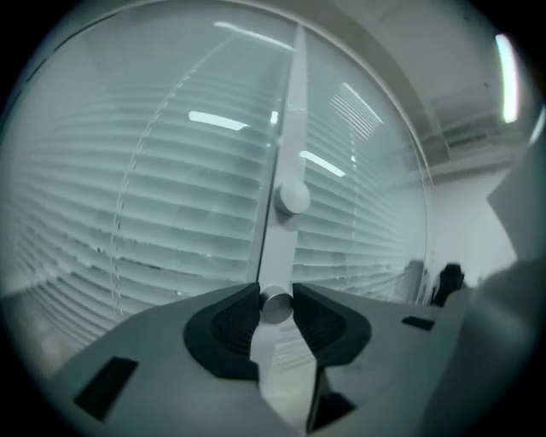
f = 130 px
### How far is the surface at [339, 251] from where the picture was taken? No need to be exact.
Close to 20 centimetres.

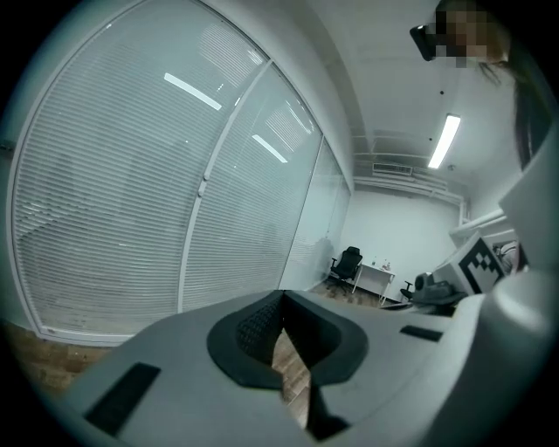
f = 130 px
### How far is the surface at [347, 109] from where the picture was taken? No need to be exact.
Close to 238 centimetres.

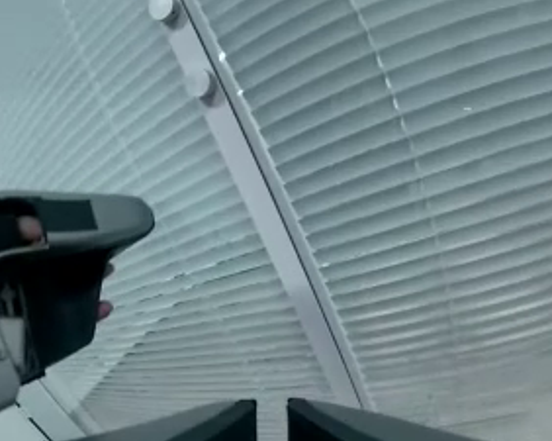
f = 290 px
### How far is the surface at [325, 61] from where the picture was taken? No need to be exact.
Close to 31 centimetres.

